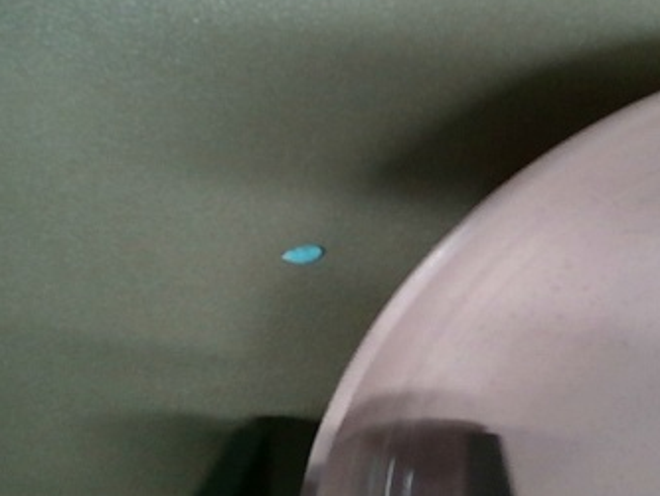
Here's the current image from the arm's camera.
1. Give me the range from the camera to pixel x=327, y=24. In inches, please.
5.4 inches
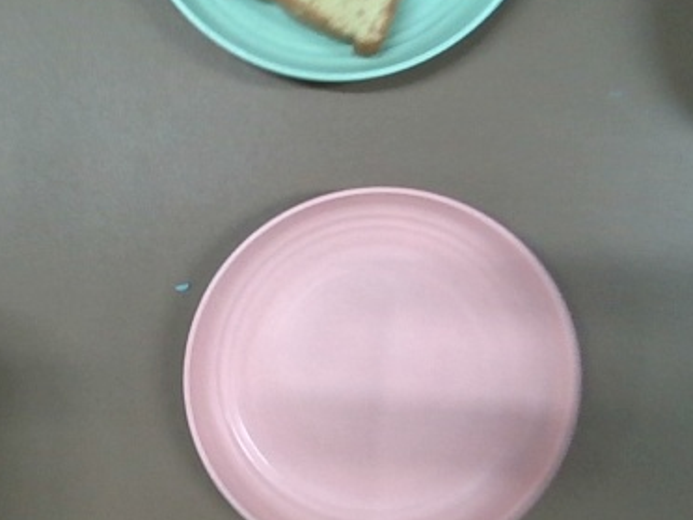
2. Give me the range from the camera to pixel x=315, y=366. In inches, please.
15.2 inches
